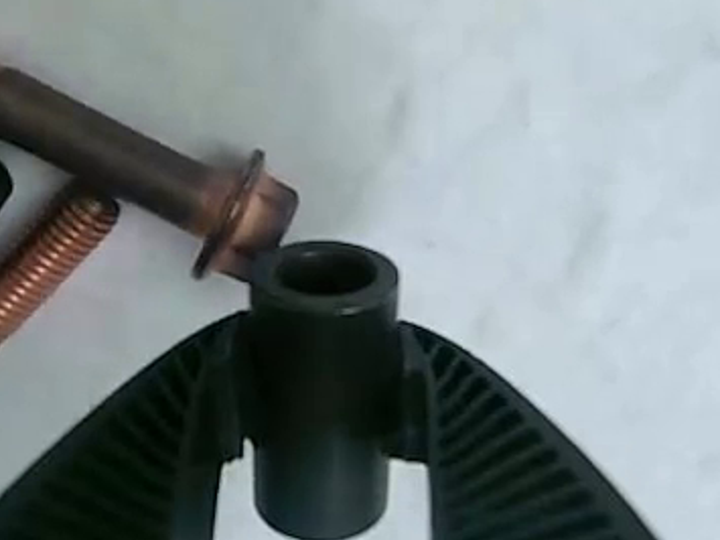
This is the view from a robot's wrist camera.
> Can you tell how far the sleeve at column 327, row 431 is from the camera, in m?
Approximately 0.119 m.
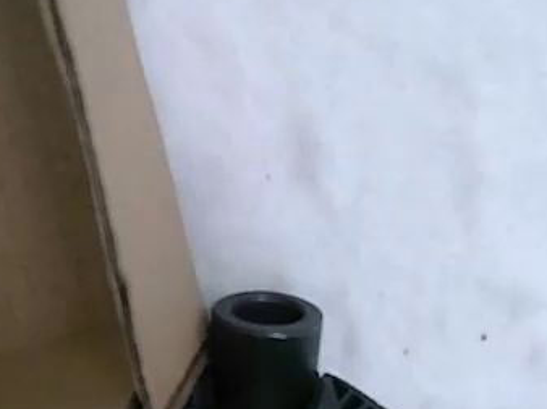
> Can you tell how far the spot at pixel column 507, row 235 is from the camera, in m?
Approximately 0.119 m.
